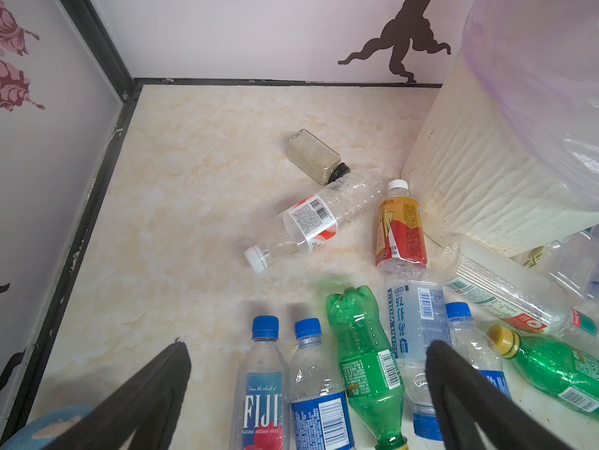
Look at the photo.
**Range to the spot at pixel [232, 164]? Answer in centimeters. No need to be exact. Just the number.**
43

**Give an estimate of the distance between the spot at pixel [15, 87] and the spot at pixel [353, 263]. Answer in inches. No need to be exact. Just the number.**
19

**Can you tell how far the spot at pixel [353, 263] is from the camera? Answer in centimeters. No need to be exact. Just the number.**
36

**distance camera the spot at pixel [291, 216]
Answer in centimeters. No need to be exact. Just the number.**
32

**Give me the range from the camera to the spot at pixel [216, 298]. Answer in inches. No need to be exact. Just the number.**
13

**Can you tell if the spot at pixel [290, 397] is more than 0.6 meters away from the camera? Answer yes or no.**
no

